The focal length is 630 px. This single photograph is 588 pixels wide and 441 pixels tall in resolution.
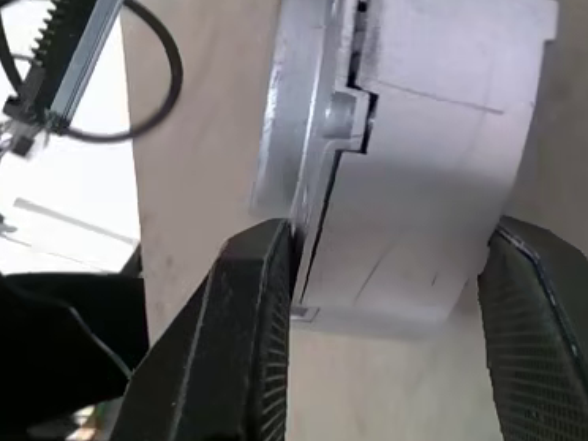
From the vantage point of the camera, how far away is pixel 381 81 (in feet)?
0.251

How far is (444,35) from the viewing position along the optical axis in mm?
77

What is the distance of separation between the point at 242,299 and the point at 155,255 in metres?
0.201

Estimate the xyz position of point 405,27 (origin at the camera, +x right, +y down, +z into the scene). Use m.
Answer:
(0.014, -0.025, 0.077)

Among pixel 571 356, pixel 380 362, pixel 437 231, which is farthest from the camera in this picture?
pixel 380 362

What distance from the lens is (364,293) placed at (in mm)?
91

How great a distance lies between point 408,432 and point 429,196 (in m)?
0.070

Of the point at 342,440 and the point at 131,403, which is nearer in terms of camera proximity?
the point at 131,403

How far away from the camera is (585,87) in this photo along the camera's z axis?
0.120 m

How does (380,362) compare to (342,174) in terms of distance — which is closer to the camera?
(342,174)

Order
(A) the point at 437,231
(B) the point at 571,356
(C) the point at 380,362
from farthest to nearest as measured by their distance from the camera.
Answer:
(C) the point at 380,362
(A) the point at 437,231
(B) the point at 571,356

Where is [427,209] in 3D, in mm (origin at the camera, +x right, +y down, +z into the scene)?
(18, -2, 84)

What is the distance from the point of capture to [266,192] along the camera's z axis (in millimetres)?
103

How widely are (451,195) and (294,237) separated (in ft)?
0.081

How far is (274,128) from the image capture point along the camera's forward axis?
0.325 feet

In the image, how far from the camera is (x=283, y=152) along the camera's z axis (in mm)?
100

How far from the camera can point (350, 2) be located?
0.078m

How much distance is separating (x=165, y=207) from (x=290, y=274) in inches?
7.53

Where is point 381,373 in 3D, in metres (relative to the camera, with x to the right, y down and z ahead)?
(0.020, 0.035, 0.144)

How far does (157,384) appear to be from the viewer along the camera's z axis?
65 mm

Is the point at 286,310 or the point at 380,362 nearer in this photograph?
the point at 286,310

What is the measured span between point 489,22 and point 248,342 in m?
0.050
